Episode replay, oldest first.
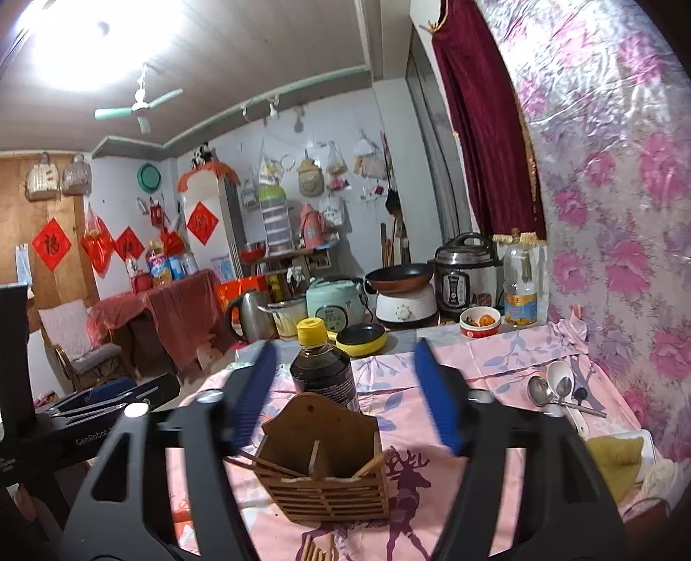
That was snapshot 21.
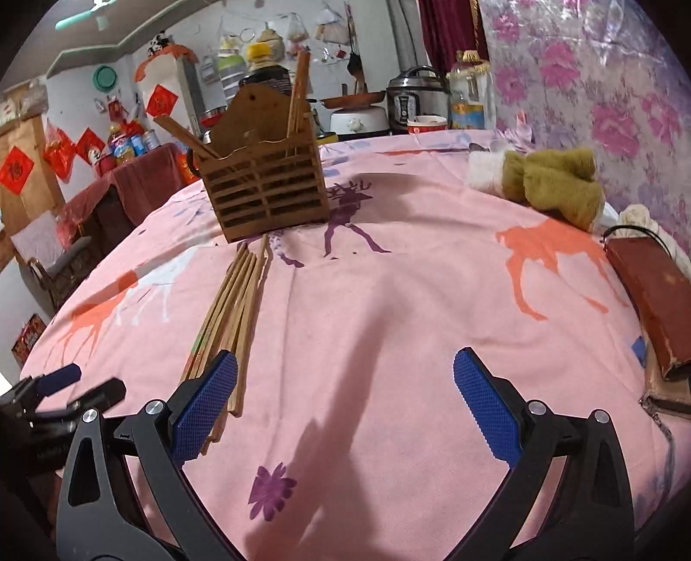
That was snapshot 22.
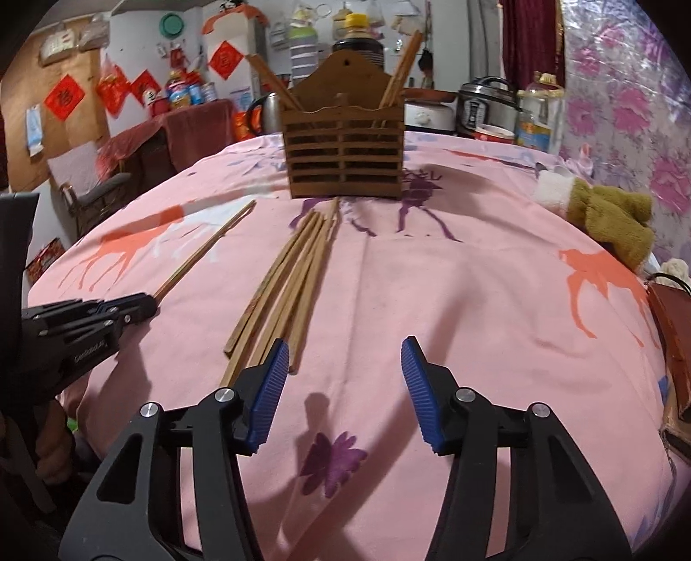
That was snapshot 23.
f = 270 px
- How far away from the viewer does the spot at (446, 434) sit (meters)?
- Approximately 0.06 m
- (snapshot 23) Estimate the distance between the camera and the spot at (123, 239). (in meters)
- Approximately 0.29 m
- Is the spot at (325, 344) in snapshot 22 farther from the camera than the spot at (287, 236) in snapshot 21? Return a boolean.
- False
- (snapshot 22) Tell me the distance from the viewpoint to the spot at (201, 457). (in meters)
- Approximately 0.11 m
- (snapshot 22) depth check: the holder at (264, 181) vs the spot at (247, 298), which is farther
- The holder at (264, 181)
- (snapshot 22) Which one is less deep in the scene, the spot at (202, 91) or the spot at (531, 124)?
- The spot at (531, 124)
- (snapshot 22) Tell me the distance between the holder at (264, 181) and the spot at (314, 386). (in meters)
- Approximately 0.24 m
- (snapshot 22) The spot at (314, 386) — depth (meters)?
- Approximately 0.15 m
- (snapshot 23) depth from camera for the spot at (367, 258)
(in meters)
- Approximately 0.22 m
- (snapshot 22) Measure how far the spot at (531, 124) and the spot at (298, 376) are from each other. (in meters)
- Approximately 0.70 m
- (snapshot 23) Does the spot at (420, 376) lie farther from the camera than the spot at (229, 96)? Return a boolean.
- False
